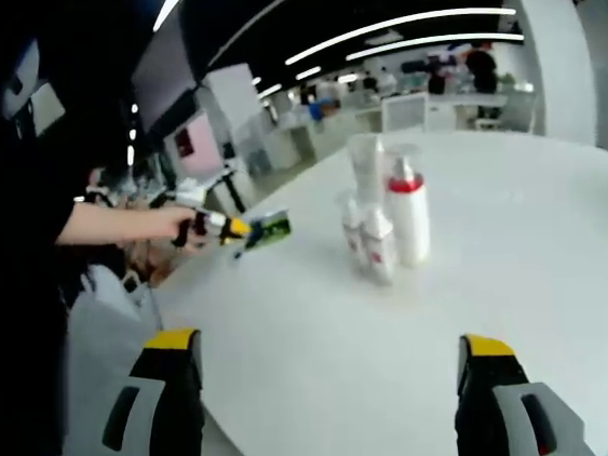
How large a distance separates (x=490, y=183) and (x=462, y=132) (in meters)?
0.52

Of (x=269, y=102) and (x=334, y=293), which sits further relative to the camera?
(x=269, y=102)

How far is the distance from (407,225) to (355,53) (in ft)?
17.77

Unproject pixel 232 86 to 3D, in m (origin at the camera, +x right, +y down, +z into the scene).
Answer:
(-1.566, -2.921, 3.988)

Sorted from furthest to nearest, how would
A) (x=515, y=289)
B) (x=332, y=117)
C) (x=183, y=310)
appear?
(x=332, y=117)
(x=183, y=310)
(x=515, y=289)

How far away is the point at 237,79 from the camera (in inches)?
158.07

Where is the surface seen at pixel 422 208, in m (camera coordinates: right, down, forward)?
(0.143, -0.025, 0.252)

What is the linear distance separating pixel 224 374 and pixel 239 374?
0.03 metres

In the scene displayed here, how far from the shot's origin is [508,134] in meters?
0.59

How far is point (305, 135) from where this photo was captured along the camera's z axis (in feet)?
12.18

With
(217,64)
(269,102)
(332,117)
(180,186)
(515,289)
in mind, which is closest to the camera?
(515,289)

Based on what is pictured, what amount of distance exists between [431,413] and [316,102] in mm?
3363

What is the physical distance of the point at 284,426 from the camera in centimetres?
17.3

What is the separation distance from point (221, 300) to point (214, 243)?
0.27 m

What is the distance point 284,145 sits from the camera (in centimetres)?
381.1

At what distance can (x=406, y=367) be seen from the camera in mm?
186

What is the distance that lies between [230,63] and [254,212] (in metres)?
5.01

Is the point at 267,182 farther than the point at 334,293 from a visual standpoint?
Yes

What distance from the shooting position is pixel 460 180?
0.44 m

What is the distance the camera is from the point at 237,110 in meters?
4.12

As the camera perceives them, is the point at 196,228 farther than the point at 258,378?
Yes

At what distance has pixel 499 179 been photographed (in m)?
0.38

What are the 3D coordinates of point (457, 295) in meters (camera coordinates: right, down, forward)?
(0.185, 0.083, 0.227)
